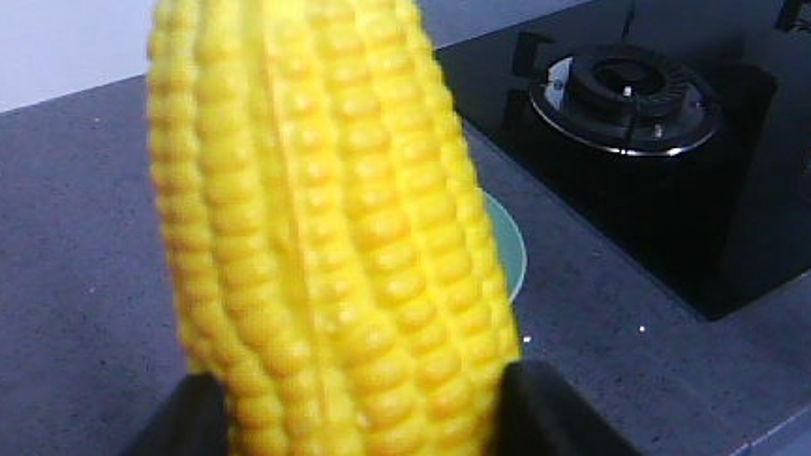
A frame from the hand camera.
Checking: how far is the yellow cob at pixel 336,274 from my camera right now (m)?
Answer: About 0.107 m from the camera.
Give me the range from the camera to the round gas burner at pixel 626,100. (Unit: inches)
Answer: Somewhere near 31.8 in.
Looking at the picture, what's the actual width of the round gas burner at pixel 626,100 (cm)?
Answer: Just about 15.7 cm.
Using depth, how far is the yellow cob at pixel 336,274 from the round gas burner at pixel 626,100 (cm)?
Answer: 74.5 cm or so.
